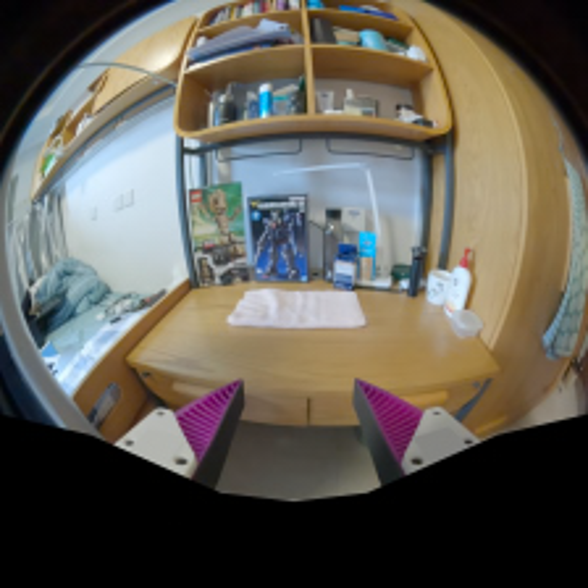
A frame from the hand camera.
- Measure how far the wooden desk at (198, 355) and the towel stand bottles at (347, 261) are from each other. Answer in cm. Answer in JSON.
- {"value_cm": 51.1}
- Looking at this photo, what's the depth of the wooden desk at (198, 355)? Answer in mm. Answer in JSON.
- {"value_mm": 478}
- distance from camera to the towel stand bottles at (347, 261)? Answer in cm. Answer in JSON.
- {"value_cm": 70.7}
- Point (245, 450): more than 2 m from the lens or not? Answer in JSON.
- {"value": false}
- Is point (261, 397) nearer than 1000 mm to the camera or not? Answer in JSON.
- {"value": true}
